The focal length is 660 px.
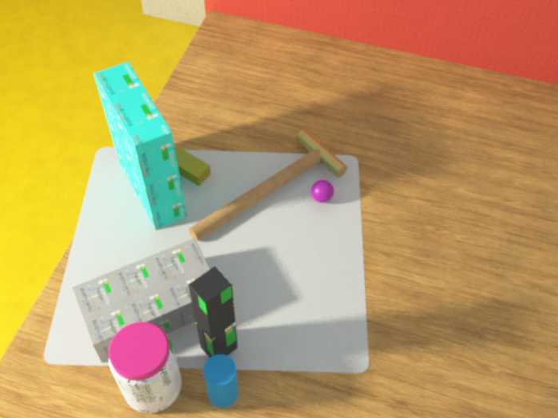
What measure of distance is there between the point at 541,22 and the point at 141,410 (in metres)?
0.971

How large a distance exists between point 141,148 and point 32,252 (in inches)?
49.82

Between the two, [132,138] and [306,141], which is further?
[306,141]

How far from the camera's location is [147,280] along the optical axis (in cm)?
96.7

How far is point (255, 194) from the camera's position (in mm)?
1108

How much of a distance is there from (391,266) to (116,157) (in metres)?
0.522

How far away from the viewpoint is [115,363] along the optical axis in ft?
2.692

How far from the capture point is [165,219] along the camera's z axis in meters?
1.081

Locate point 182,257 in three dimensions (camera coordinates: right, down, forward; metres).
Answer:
(-0.144, 0.073, 0.990)

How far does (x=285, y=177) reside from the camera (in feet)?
3.716

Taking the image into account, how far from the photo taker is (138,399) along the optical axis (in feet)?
2.847

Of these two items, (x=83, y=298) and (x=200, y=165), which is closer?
(x=83, y=298)

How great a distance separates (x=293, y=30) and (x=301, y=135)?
32.6cm

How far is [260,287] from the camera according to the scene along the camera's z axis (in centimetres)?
103.2

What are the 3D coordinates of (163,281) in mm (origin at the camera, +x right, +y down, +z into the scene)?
(-169, 106, 966)

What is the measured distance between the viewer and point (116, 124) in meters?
1.010

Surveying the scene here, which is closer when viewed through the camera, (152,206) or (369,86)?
(152,206)

